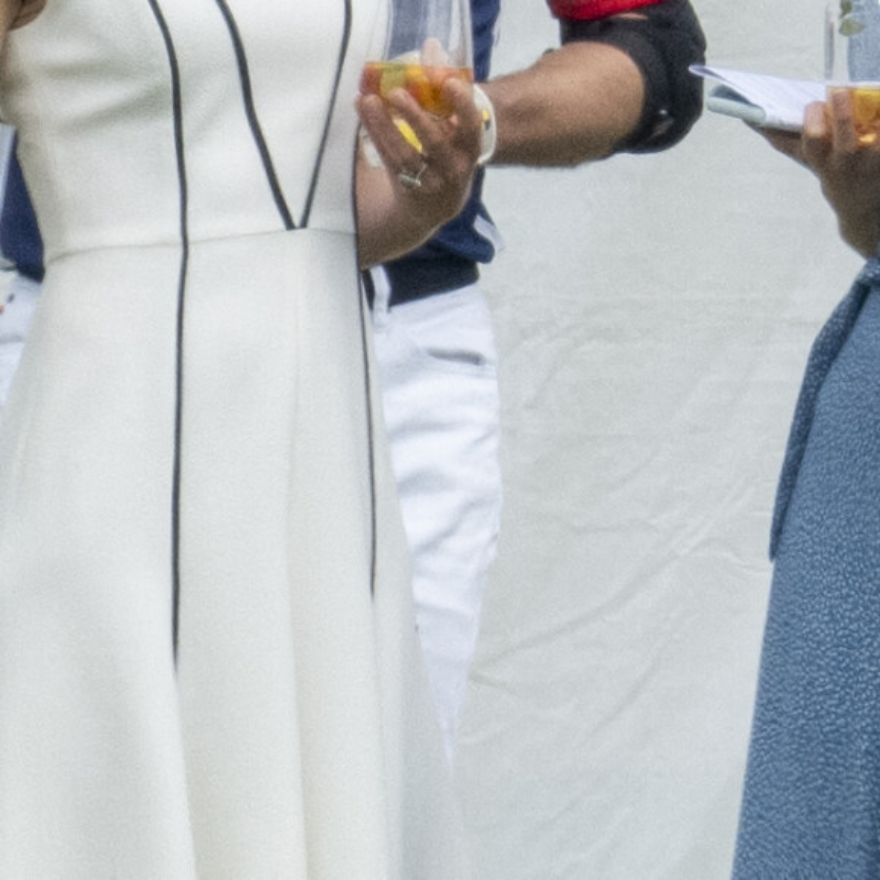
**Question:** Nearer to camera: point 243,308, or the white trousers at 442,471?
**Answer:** Point 243,308

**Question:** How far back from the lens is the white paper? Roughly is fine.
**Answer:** About 2.7 meters

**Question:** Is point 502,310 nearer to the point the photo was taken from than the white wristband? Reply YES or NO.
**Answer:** NO

